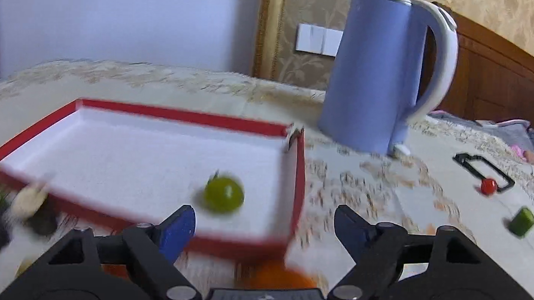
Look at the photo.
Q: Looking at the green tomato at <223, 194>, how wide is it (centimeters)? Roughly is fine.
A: The green tomato at <223, 194>: about 3 cm.
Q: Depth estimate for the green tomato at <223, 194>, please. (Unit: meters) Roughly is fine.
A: Roughly 0.23 m from the viewpoint.
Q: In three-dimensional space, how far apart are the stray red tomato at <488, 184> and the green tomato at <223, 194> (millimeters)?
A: Straight line: 367 mm.
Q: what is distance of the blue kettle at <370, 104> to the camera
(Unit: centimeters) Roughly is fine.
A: I'd say 37 cm.
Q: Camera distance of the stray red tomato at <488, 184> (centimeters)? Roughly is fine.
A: Looks like 31 cm.
